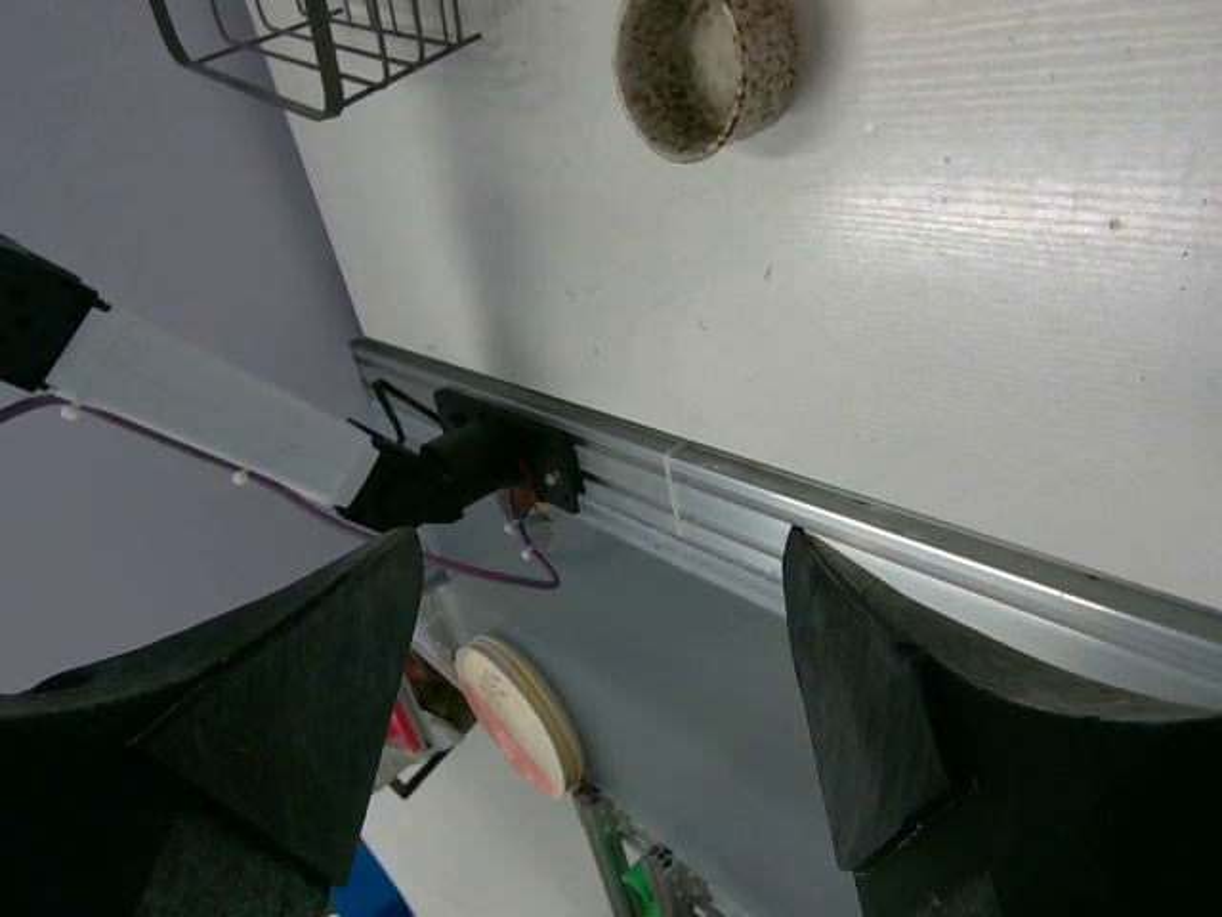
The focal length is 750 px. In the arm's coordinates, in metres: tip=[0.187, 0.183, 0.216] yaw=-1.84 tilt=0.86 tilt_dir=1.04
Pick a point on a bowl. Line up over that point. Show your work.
Bowl: pixel (707, 67)
Spot straight below the gripper: (1063, 255)
Offset right in the picture ≈ -0.161 m
Offset up in the picture ≈ 0.035 m
Picture right, in the arm's axes = (cos(yaw), sin(yaw)) = (cos(-1.84), sin(-1.84)) = (-0.266, -0.964)
Picture up, in the arm's axes = (-sin(yaw), cos(yaw)) = (0.964, -0.266)
Move = offset right · picture right + offset up · picture up = -0.161 · (-0.266, -0.964) + 0.035 · (0.964, -0.266) = (0.077, 0.146) m
Goal = tip + move = (0.187, 0.183) + (0.077, 0.146) = (0.264, 0.329) m
Distance to move = √(0.077² + 0.146²) = 0.165 m
Lined up already (within 0.02 m)? 0.165 ≥ 0.02, so no
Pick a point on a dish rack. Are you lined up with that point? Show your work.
Dish rack: pixel (333, 52)
Spot straight below the gripper: (1063, 255)
Offset right in the picture ≈ -0.304 m
Offset up in the picture ≈ 0.037 m
Picture right, in the arm's axes = (cos(yaw), sin(yaw)) = (cos(-1.84), sin(-1.84)) = (-0.266, -0.964)
Picture up, in the arm's axes = (-sin(yaw), cos(yaw)) = (0.964, -0.266)
Move = offset right · picture right + offset up · picture up = -0.304 · (-0.266, -0.964) + 0.037 · (0.964, -0.266) = (0.117, 0.283) m
Goal = tip + move = (0.187, 0.183) + (0.117, 0.283) = (0.304, 0.466) m
Distance to move = √(0.117² + 0.283²) = 0.306 m
Lined up (within 0.02 m)? 0.306 ≥ 0.02, so no
